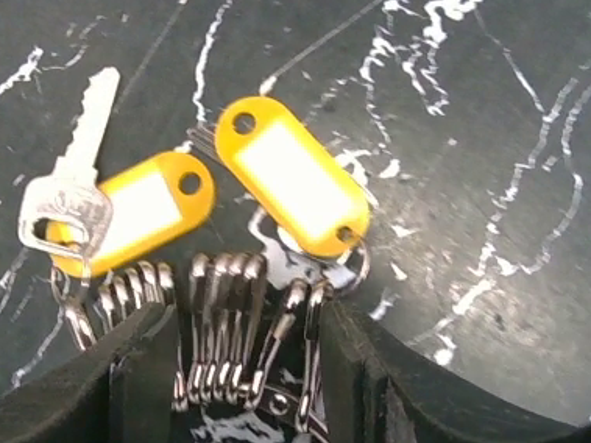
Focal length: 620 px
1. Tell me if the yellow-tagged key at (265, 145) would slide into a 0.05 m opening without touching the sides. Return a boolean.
True
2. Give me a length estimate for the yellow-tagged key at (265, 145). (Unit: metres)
0.049
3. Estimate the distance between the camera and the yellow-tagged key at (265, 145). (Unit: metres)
0.160
